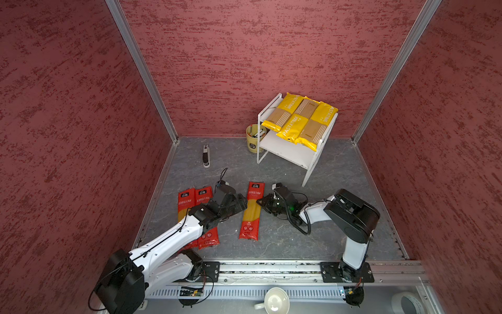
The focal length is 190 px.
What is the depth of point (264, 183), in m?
0.992
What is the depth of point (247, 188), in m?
0.991
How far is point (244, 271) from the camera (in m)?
0.770
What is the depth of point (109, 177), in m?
0.721
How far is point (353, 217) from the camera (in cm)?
50.2
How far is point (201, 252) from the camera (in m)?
0.803
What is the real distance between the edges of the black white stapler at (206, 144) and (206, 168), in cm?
14.9
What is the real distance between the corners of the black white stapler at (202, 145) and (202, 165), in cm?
12.5
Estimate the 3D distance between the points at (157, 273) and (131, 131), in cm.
61.4
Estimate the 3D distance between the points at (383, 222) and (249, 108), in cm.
88.9
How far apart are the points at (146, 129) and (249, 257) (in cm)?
78.6
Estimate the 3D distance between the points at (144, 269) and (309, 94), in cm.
98.7
